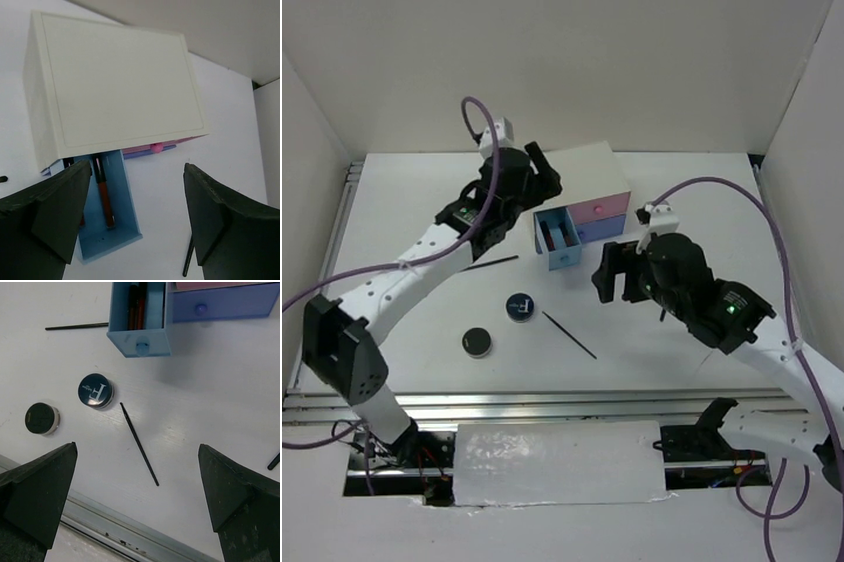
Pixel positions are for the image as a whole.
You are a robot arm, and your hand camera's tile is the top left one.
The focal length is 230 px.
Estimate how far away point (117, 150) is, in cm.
28.5
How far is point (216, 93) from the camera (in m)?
0.65
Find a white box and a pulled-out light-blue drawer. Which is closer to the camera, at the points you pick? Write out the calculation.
White box: at (122, 81), depth ≈ 29.7 cm
Pulled-out light-blue drawer: at (110, 240), depth ≈ 27.0 cm
Depths: 27.0 < 29.7
Closer to the camera: pulled-out light-blue drawer
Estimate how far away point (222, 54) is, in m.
0.64
